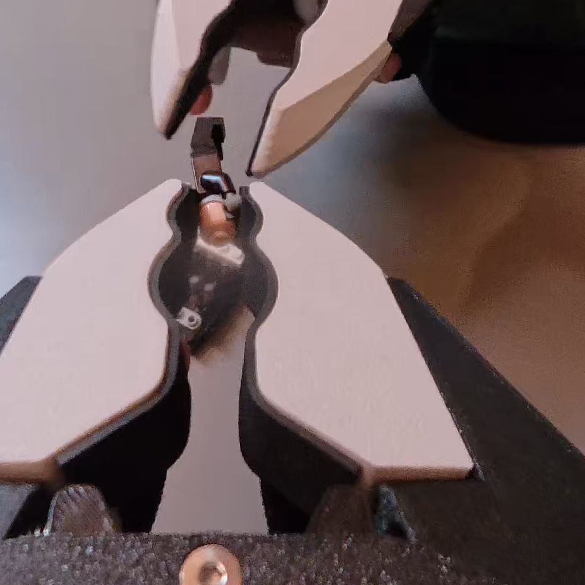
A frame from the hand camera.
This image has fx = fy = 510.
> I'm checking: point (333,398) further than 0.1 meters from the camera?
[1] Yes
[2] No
2
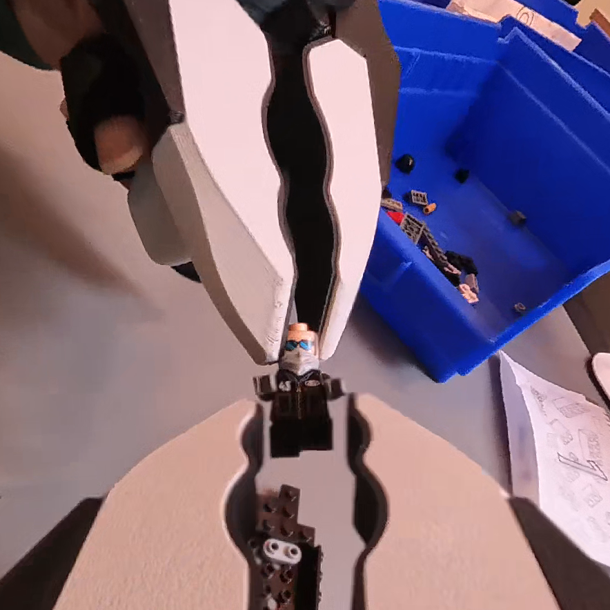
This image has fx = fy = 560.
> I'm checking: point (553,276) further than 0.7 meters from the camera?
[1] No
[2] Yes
1
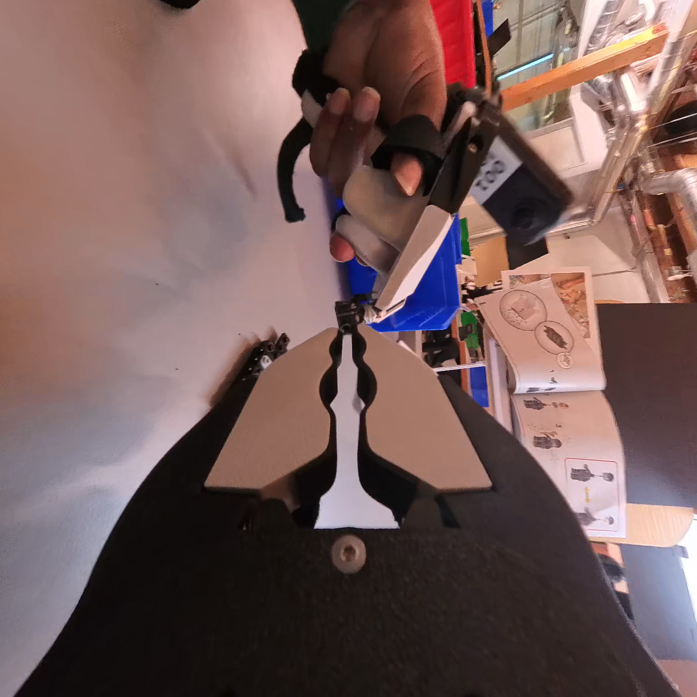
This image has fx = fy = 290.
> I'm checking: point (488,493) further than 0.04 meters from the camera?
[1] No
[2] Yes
2
